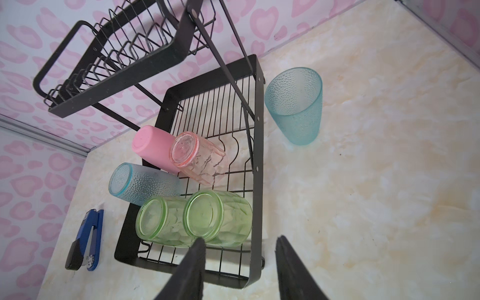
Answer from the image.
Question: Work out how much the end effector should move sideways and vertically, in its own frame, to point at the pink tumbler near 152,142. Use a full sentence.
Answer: The sideways and vertical offset from the gripper's axis to the pink tumbler near 152,142 is 16.6 centimeters left and 4.6 centimeters down.

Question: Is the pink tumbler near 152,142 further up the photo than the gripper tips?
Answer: Yes.

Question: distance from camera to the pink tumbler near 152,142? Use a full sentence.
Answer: The distance from the camera to the pink tumbler near 152,142 is 32.9 centimeters.

